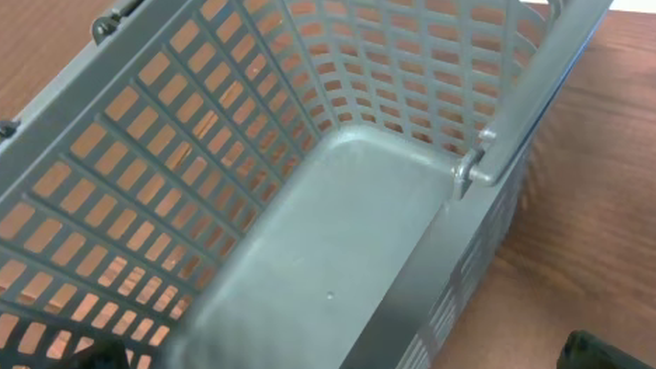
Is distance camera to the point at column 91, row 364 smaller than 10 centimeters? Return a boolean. true
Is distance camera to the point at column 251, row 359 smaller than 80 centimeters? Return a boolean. true
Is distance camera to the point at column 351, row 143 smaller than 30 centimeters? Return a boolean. false
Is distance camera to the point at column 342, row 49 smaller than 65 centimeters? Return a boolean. true
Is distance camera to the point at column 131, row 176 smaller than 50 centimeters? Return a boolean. true
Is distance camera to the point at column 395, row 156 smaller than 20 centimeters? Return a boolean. false
